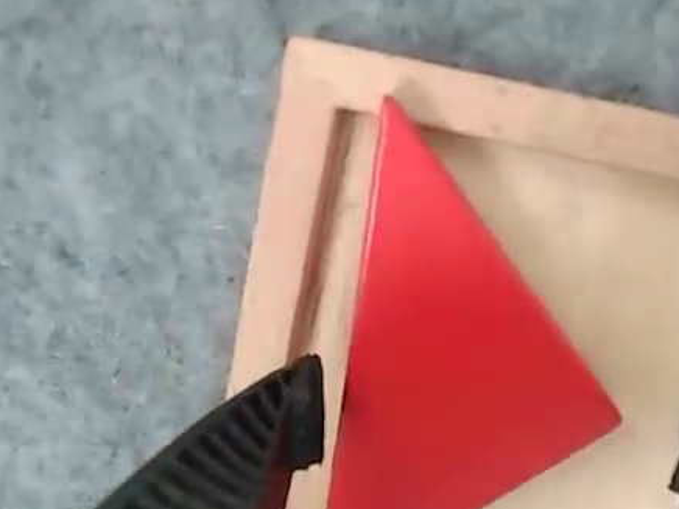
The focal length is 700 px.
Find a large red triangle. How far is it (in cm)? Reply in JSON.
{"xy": [469, 396], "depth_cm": 11.7}
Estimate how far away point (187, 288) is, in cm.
14.2
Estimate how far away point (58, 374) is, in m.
0.149
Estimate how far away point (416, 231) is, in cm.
10.8
